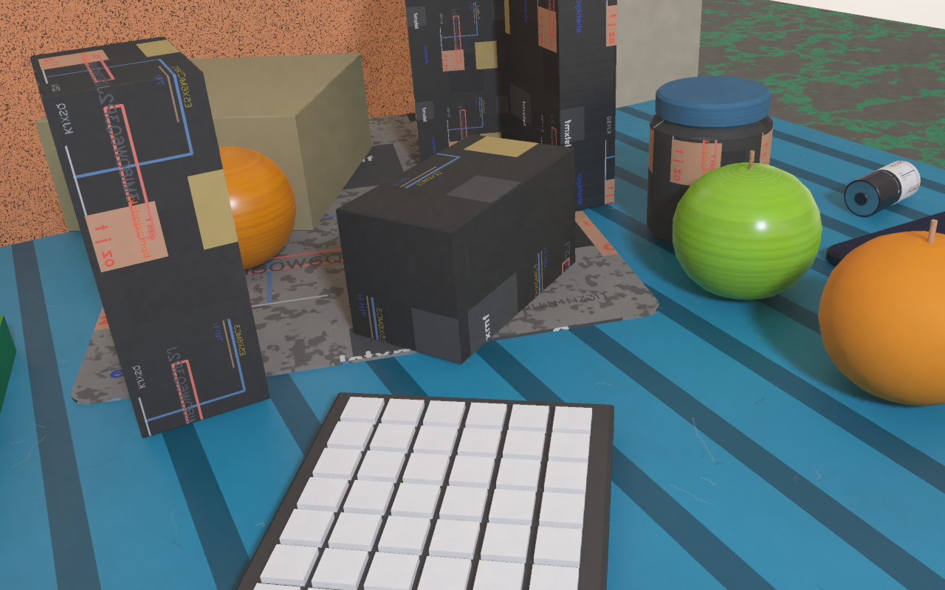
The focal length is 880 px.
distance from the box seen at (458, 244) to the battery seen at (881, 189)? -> 32 centimetres
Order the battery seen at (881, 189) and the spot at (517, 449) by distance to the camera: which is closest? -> the spot at (517, 449)
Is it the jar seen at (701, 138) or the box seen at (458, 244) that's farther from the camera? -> the jar
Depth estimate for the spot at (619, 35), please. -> 320 centimetres
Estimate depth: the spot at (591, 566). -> 31 centimetres
